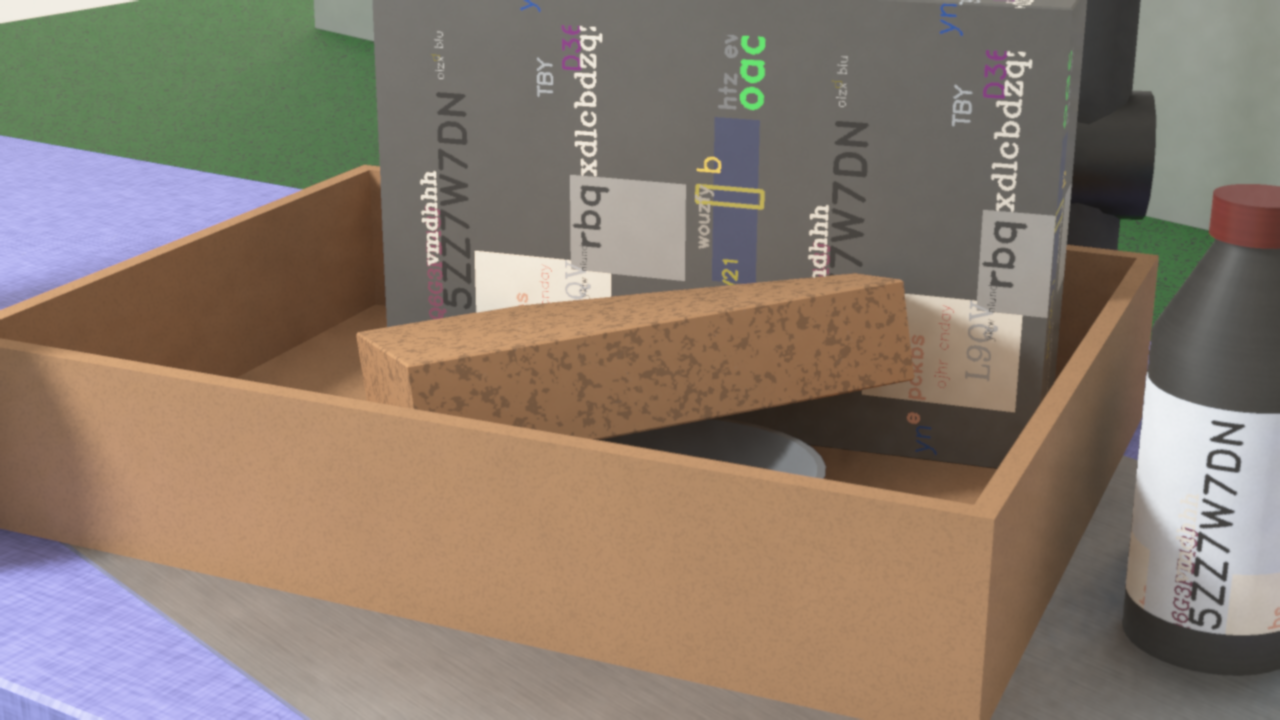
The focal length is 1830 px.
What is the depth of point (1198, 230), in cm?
353.5
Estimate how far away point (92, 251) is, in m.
1.065
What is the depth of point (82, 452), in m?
0.670
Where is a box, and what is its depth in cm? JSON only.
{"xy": [646, 355], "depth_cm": 67.4}
